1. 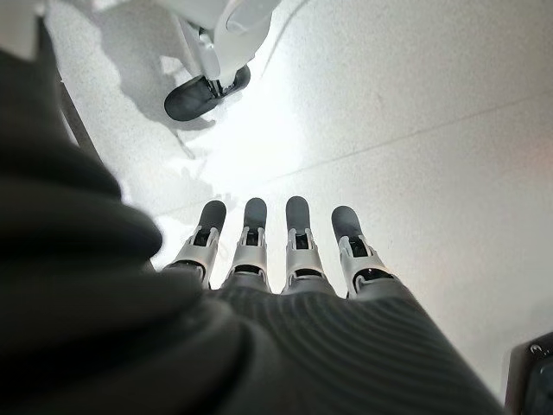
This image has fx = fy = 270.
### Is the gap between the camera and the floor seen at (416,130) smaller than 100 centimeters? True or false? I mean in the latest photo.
True.

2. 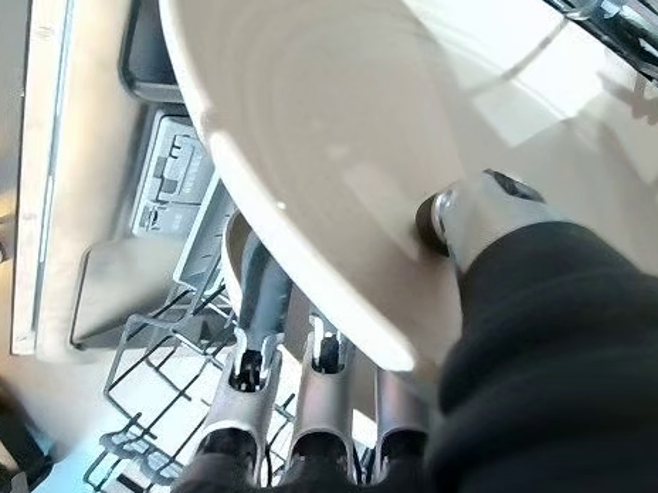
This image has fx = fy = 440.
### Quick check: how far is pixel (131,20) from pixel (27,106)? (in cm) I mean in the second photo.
9.8 centimeters.

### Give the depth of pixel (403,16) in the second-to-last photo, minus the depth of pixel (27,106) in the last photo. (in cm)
26.1 centimeters.

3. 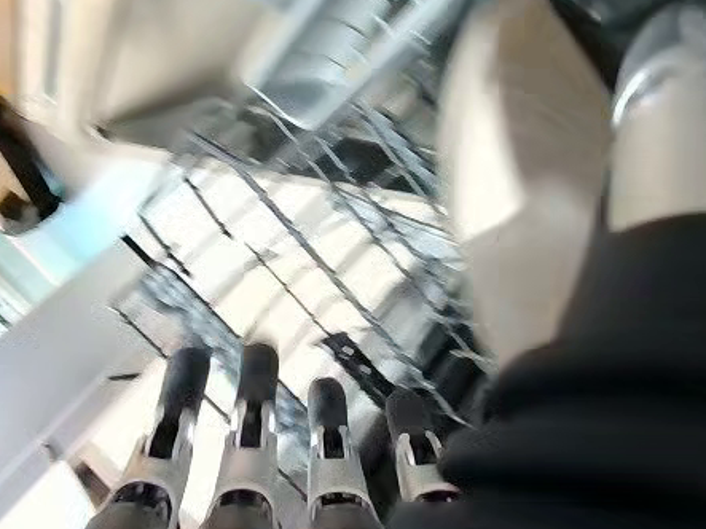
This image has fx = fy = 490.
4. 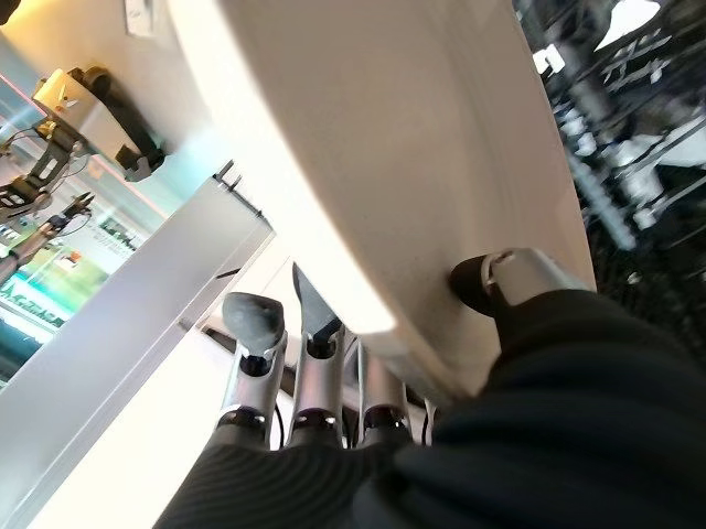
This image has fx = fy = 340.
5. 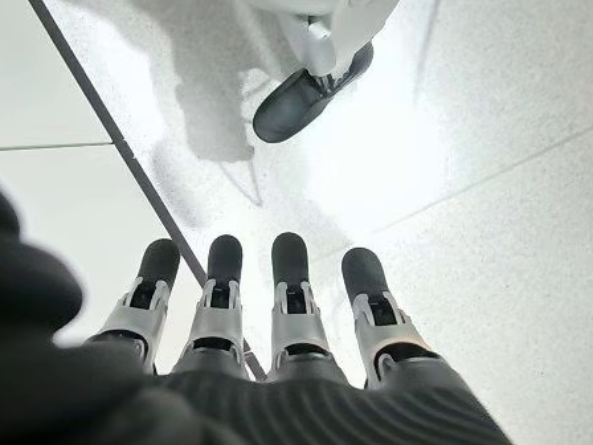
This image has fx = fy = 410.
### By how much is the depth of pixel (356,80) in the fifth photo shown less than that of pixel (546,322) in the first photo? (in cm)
21.9 centimeters.

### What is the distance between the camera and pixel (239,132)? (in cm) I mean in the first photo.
56.8 centimeters.

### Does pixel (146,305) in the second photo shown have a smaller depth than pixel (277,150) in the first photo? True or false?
True.

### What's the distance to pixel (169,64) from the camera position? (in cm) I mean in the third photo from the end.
32.2 centimeters.

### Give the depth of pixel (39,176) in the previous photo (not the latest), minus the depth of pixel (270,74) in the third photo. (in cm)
117.7 centimeters.

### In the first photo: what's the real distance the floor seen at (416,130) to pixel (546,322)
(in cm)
72.8 centimeters.

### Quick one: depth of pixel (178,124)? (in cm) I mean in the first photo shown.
54.8 centimeters.

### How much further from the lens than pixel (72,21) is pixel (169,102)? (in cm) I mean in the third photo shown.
10.9 centimeters.

